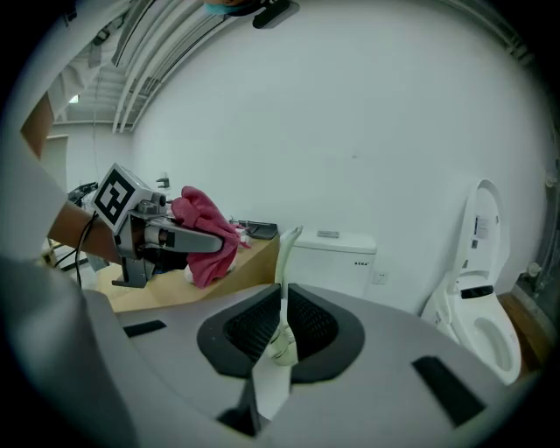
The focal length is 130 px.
Does the gap between the lens and the point at <163, 239> exceed 200 millimetres? Answer in JSON.
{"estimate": false}
how far away is the point at <242, 260> from the point at <313, 116>
Answer in mm. Answer in JSON.
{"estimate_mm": 751}
Next: the point at <313, 116> or the point at <198, 255>, which is closer to the camera? Answer in JSON.
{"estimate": "point at <198, 255>"}
